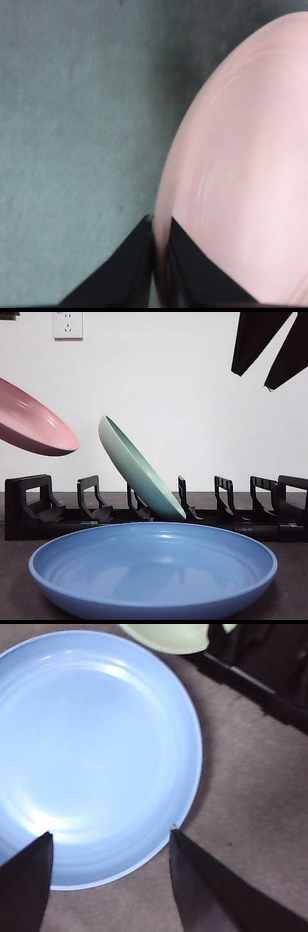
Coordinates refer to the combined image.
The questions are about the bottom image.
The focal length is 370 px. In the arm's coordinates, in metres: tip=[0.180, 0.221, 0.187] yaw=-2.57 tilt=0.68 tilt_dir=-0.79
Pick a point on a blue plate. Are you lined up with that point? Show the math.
Blue plate: at (70, 756)
Where the gripper would land if lowered vertically: (141, 855)
Gap right in the picture: about -0.058 m
Gap up in the picture: about 0.078 m
Picture right, in the arm's axes = (cos(yaw), sin(yaw)) = (cos(-2.57), sin(-2.57)) = (-0.841, -0.541)
Picture up, in the arm's axes = (-sin(yaw), cos(yaw)) = (0.541, -0.841)
Move = gap right * picture right + gap up * picture up = -0.058 * (-0.841, -0.541) + 0.078 * (0.541, -0.841) = (0.091, -0.034) m
Target = tip + move = (0.180, 0.221) + (0.091, -0.034) = (0.271, 0.187) m
Length of the move = sqrt(0.091^2 + (-0.034)^2) = 0.097 m
Lined up (within 0.02 m)? 0.097 >= 0.02, so no
